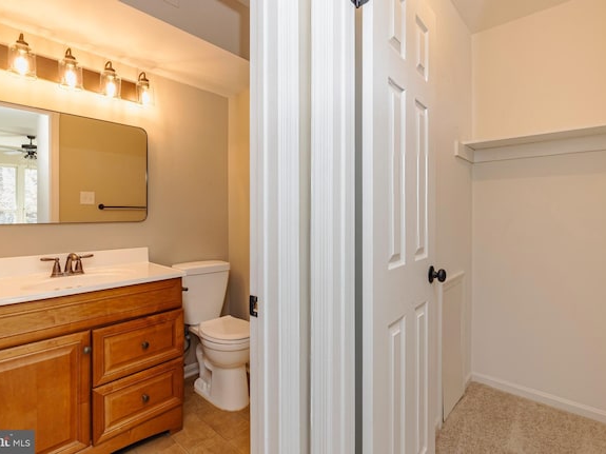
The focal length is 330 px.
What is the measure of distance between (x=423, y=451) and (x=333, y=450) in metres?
0.66

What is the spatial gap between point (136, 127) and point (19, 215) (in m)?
0.85

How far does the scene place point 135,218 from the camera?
85.6 inches

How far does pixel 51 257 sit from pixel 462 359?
2.53 metres

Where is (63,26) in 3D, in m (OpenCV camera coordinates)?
(-1.25, -1.05, 1.71)

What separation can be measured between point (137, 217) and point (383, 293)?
182cm

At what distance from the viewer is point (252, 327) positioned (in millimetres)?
995

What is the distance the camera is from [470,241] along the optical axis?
2214 mm

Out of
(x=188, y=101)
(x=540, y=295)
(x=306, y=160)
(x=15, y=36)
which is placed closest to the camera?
(x=306, y=160)

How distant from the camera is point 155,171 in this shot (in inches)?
90.1

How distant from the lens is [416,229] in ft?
4.09

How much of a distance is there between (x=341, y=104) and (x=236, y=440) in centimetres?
177

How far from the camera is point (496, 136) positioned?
84.1 inches

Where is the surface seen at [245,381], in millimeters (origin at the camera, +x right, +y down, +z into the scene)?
(-372, 990, 2100)

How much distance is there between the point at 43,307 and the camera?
1363 millimetres

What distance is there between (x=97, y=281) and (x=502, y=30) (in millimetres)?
2769

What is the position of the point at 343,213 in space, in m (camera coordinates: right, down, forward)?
(0.11, -0.04, 0.90)

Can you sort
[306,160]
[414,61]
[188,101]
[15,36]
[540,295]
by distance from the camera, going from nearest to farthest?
[306,160] < [414,61] < [15,36] < [540,295] < [188,101]

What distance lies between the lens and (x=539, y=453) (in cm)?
162

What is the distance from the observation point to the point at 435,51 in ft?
5.32

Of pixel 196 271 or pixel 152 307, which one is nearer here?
pixel 152 307

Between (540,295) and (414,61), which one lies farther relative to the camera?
(540,295)

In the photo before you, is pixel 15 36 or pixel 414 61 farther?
pixel 15 36
